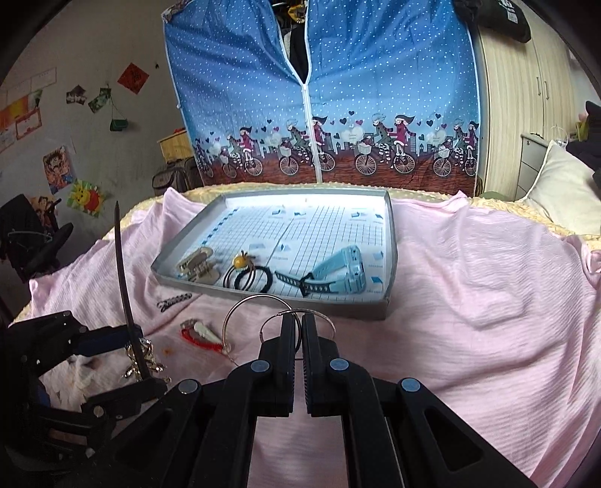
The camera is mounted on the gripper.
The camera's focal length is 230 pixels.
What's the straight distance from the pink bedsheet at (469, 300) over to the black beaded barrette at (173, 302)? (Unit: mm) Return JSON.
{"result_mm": 376}
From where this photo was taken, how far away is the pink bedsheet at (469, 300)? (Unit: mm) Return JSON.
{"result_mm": 199}
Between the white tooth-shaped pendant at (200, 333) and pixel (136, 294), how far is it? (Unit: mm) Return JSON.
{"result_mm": 159}
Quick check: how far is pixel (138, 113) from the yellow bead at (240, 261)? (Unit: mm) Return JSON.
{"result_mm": 2560}
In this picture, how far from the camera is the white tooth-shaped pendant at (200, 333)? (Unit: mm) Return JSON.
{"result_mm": 238}
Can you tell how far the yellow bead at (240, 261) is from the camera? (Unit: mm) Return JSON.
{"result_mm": 309}
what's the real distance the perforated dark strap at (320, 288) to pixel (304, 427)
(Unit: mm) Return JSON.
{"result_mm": 146}
